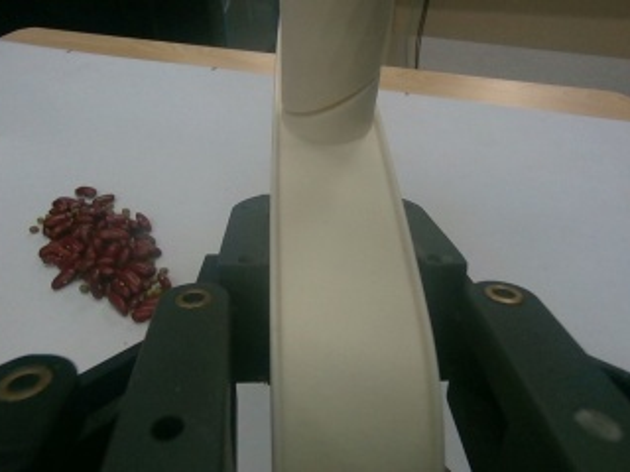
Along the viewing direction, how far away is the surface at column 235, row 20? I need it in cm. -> The surface at column 235, row 20 has a depth from the camera of 163.4 centimeters.
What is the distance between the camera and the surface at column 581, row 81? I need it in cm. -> In this image, the depth of the surface at column 581, row 81 is roughly 131.4 centimeters.
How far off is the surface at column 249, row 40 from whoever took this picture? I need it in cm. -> The surface at column 249, row 40 lies at roughly 176.6 centimeters from the camera.
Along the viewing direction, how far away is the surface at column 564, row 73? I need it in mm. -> The surface at column 564, row 73 is at a depth of 1317 millimeters.
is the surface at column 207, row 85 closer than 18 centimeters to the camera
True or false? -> false
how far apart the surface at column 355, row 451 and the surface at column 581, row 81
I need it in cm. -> The 3D distance between the surface at column 355, row 451 and the surface at column 581, row 81 comes to 156.2 centimeters.
